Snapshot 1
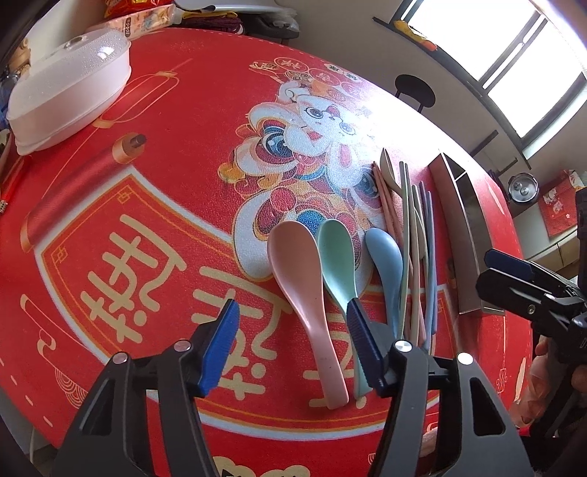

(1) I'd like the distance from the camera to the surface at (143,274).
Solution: 139 millimeters
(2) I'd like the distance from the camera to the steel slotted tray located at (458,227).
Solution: 255 millimeters
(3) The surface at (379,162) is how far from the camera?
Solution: 285 millimeters
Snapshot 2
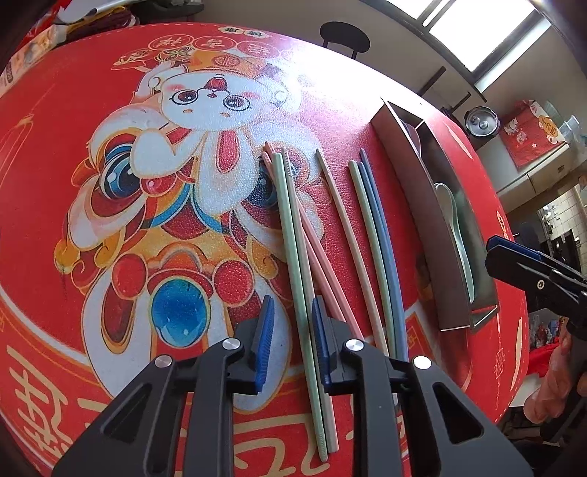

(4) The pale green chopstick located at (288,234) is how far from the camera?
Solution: 148 millimeters
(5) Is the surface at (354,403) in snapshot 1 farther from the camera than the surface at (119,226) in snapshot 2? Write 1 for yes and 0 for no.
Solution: 1
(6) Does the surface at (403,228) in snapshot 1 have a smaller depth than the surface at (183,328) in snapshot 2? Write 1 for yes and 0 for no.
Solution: 0
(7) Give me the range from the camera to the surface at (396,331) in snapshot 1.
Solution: 176 millimeters
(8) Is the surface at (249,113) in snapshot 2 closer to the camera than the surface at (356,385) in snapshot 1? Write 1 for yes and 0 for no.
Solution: 0
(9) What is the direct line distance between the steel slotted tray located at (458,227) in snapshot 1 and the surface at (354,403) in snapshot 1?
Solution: 264 millimeters
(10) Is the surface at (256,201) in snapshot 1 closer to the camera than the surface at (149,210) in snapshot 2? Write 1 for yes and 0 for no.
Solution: 0
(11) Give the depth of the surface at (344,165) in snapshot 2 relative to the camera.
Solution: 203 millimeters
